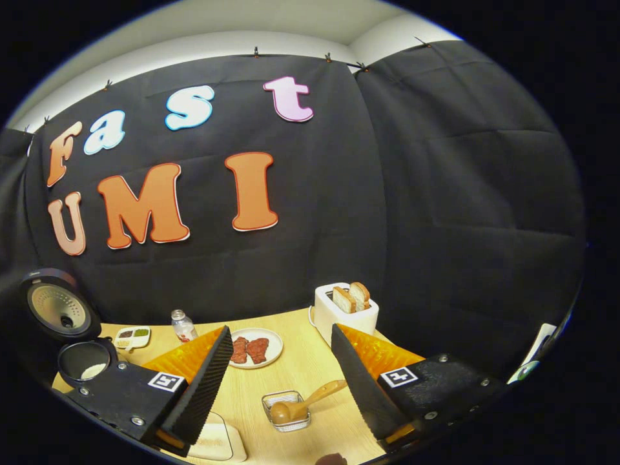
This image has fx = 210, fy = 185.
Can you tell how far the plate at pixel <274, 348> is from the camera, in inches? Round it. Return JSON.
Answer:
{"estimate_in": 18}
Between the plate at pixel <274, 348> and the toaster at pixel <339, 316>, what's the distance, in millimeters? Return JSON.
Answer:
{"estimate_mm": 215}
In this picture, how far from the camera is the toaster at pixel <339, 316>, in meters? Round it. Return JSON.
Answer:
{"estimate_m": 0.42}
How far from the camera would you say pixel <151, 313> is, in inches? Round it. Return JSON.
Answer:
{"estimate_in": 22}
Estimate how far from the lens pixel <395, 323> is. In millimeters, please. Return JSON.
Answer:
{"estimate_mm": 742}
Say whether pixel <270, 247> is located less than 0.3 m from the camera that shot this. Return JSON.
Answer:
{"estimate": false}
